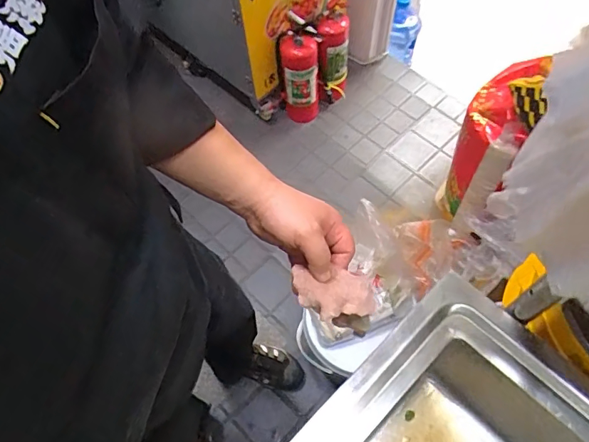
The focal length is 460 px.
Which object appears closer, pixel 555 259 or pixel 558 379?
pixel 555 259

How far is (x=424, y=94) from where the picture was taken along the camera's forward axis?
195.1 cm

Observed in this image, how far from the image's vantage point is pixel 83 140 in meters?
0.27

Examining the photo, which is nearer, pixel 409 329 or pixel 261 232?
pixel 261 232

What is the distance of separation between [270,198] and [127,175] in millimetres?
194

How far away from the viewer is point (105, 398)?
30.7 cm

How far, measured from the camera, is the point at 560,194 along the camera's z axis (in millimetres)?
383

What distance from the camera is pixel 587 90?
32.5 centimetres

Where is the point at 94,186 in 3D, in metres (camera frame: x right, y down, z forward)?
(-0.123, -0.021, 0.285)

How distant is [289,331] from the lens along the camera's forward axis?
5.057 ft

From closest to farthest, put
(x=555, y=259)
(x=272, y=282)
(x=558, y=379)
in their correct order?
(x=555, y=259)
(x=558, y=379)
(x=272, y=282)

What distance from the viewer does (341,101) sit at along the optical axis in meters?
1.94

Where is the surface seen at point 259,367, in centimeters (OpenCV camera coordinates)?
(-10.5, 44.1, 139.5)

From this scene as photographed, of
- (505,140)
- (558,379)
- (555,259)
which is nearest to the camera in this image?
(555,259)

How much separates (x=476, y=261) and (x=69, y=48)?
1111 mm

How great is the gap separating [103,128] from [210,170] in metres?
0.22

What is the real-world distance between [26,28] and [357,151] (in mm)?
1699

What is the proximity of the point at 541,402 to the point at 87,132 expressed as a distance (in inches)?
26.05

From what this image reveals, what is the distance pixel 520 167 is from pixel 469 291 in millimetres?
323

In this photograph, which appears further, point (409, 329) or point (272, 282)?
point (272, 282)

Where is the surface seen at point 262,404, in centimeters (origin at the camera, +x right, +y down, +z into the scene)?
(-9.9, 56.5, 142.4)

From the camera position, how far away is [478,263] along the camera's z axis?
116.8 cm

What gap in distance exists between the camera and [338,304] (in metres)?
0.50
